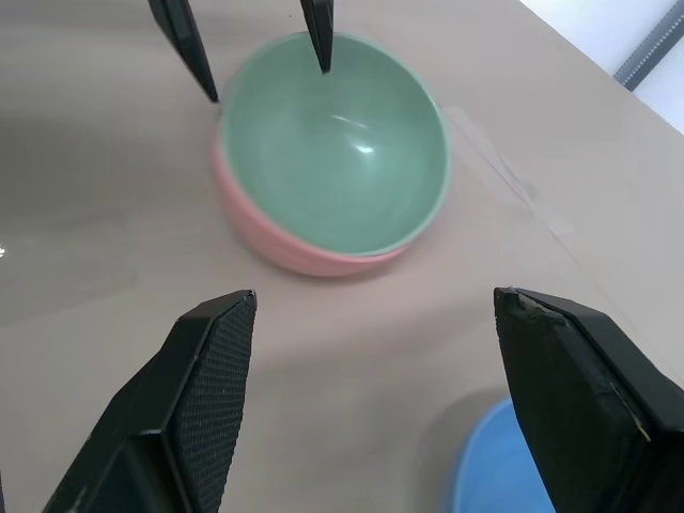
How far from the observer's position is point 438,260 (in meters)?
0.31

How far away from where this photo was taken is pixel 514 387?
0.287 ft

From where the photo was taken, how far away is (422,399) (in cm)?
24.3

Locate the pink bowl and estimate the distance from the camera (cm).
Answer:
(280, 238), 21.6 cm

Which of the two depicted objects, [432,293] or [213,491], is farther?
[432,293]

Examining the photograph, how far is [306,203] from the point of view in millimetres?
279

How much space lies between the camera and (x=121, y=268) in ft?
0.77

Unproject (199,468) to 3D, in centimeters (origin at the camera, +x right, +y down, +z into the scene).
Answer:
(-2.1, 3.3, 6.5)

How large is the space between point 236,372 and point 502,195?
0.35m

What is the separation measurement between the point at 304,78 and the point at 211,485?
0.25 meters

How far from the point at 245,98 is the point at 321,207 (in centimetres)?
8.2

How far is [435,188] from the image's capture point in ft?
0.89

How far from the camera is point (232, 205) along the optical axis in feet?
0.73

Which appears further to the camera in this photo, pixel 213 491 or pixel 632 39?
pixel 632 39

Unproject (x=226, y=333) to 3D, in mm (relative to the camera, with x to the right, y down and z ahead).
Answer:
(-21, 15, 80)

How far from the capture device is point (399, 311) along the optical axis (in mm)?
271

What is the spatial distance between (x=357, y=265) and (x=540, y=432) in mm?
166
